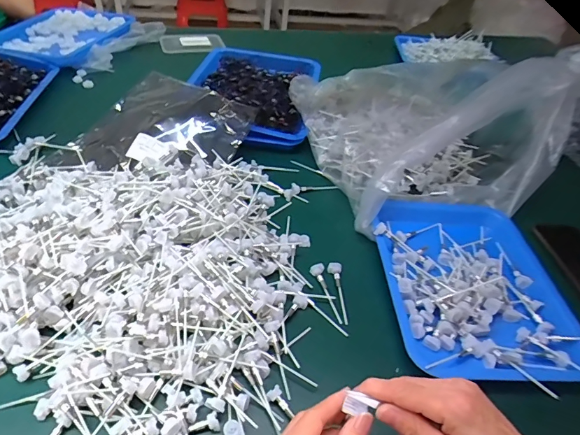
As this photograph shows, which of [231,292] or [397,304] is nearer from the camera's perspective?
[231,292]

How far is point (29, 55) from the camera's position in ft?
2.87

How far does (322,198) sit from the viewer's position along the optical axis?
2.262 ft

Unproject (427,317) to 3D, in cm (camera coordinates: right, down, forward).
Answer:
(17.1, 12.5, 50.1)

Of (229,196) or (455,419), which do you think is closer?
(455,419)

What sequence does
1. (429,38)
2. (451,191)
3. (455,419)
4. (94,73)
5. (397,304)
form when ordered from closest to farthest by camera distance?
(455,419)
(397,304)
(451,191)
(94,73)
(429,38)

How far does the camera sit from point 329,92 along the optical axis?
2.645ft

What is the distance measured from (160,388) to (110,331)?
0.08 metres

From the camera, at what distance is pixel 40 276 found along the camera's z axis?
0.45m

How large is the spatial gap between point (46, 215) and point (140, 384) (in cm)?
25.3

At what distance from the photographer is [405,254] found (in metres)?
0.58

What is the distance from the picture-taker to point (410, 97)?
2.827 ft

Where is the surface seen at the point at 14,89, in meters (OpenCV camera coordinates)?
(-0.555, -0.257, 0.766)

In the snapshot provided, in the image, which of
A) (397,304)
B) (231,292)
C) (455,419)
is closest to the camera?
(455,419)

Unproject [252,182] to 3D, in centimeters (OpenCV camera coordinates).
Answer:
(-6.5, -6.0, 67.6)

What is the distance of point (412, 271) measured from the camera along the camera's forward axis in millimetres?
558

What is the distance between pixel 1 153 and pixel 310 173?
0.55 m

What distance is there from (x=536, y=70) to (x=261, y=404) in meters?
0.63

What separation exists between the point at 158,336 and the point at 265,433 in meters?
0.15

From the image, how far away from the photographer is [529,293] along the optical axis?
56.2 cm

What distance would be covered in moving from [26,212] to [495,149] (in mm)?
817

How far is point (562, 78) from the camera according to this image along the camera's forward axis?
0.66 metres

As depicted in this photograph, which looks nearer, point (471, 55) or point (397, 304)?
point (397, 304)
